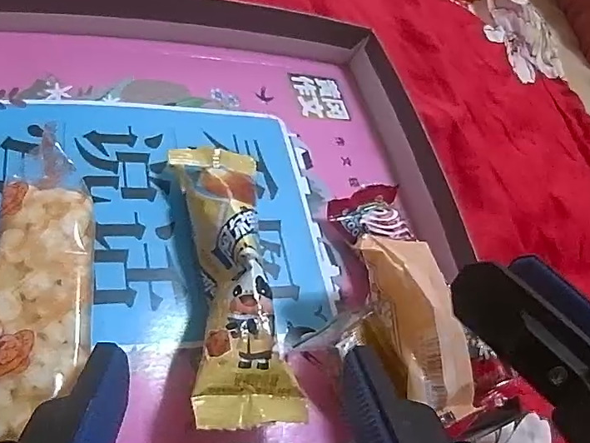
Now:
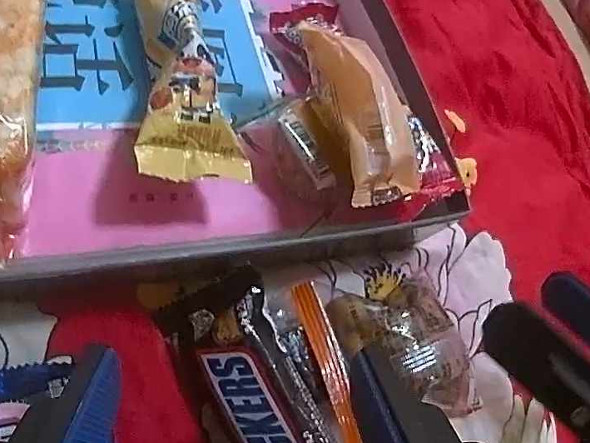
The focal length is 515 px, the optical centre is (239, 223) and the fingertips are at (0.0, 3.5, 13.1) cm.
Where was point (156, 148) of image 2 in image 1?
[212, 397]
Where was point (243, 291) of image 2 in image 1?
out of view
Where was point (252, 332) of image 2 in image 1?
out of view
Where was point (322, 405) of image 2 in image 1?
out of view
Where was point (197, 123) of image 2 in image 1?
[255, 370]
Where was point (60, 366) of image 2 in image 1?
out of view
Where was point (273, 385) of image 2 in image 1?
out of view
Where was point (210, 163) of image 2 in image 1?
[267, 404]
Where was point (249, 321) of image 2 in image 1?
out of view
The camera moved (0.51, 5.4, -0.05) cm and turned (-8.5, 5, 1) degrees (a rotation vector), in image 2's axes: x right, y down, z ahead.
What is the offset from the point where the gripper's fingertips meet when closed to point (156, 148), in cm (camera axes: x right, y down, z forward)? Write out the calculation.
Same point in image 1: (212, 397)
Lens distortion: small
With the camera's turn undone = (212, 397) rotated by (8.5, -5, -1) degrees = (171, 317)
Disparity in y = 317 - 148 = 169 px
Pixels from centre = 317 - 223 = 94 px
Depth = (focal length * move down - pixels from centre * move ahead) / disparity = (515 * 5.4 - 94 * (-0.05)) / 169 = (2781 - (-4.7)) / 169 = 2785.7 / 169 = 16.5 cm
Right of the camera = (x - centre x) * depth / focal length = (156 - 239) * 16.5 / 515 = -2.7 cm
Down from the camera = (y - centre y) * depth / focal length = (148 - 223) * 16.5 / 515 = -2.4 cm
From the fingertips = (right, down, depth) - fingertips = (-2.7, -2.4, 16.5) - (0.0, 3.5, 13.1) = (-2.7, -5.9, 3.4) cm
Would the fingertips close on that exact spot? no
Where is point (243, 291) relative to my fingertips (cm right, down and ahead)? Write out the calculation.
Same point in image 1: out of view, so can't triangulate
Estimated depth ≈ 15.8 cm
Right of the camera = (x - centre x) * depth / focal length = (243 - 239) * 15.8 / 515 = 0.1 cm
Down from the camera = (y - centre y) * depth / focal length = (291 - 223) * 15.8 / 515 = 2.1 cm
From the fingertips = (right, down, depth) - fingertips = (0.1, 2.1, 15.8) - (0.0, 3.5, 13.1) = (0.1, -1.4, 2.7) cm
Would the fingertips close on that exact spot? no
